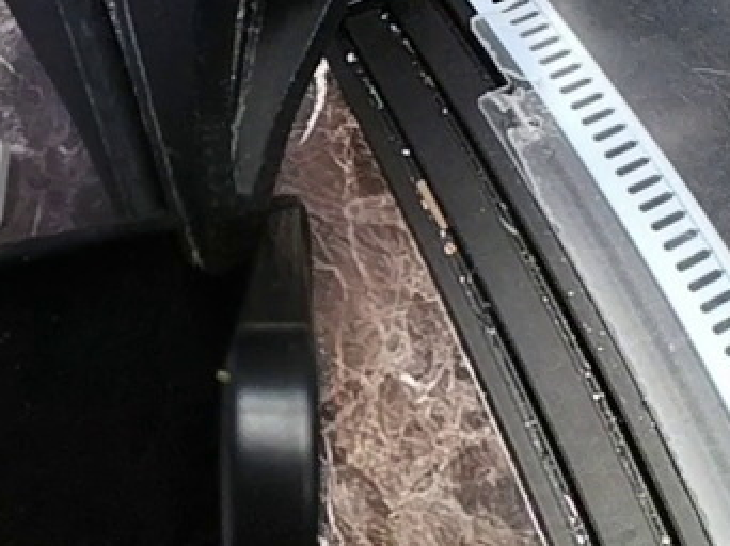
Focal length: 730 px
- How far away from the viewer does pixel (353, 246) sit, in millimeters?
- about 343 mm
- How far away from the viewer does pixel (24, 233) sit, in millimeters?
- about 384 mm
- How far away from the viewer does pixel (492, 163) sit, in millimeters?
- about 348 mm
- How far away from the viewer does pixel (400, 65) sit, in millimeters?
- about 387 mm
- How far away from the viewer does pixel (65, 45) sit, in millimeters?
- about 117 mm
